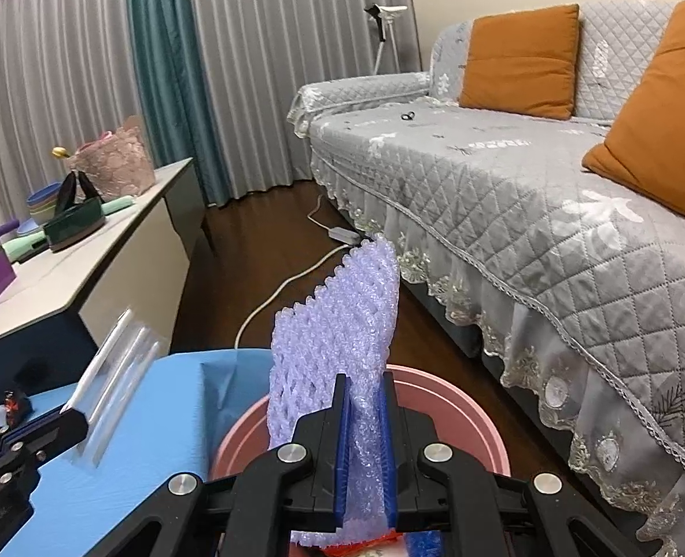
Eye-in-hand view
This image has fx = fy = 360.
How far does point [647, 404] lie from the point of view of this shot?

Around 21.4 cm.

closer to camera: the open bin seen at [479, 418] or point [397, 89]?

I'd say the open bin seen at [479, 418].

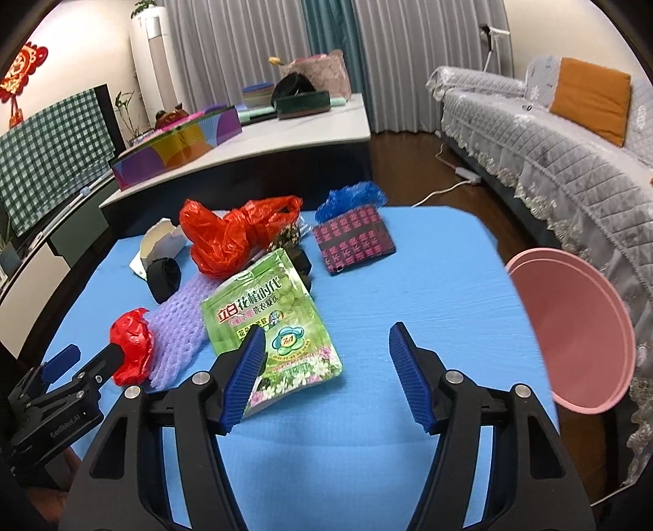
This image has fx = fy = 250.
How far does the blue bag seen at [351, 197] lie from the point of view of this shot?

Around 25.6 cm.

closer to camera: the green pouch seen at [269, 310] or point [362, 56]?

I'd say the green pouch seen at [269, 310].

